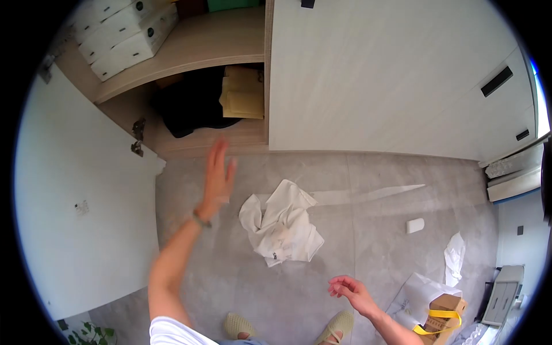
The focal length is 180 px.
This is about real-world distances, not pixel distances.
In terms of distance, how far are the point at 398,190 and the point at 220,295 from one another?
0.772 m

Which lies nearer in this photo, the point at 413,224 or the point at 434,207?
the point at 413,224

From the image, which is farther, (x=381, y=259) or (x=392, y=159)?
(x=392, y=159)

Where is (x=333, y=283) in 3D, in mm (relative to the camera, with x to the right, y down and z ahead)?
(122, 261, 386)

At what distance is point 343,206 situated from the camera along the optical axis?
22.67 inches

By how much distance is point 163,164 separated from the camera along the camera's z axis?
20.80 inches

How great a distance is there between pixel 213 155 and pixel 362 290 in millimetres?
470

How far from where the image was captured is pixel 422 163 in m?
0.653

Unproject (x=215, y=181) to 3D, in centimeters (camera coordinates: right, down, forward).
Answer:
(-15.7, -0.1, 37.4)

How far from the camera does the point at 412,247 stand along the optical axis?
56.4 cm

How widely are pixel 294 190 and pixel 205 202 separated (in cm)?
28.6

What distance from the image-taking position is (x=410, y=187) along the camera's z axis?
0.624m

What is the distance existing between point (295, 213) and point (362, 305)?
0.325m

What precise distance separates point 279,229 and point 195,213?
0.826ft

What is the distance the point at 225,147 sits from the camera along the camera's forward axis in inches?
15.56

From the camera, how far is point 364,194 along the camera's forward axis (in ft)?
1.934

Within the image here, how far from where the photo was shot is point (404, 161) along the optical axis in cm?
63.9

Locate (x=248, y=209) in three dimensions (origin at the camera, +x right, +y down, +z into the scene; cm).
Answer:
(-11.6, 8.5, 53.8)

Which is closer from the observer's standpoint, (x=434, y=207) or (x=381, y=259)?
(x=381, y=259)

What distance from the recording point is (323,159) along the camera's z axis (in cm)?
60.7

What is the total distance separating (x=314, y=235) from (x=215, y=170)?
1.169 ft
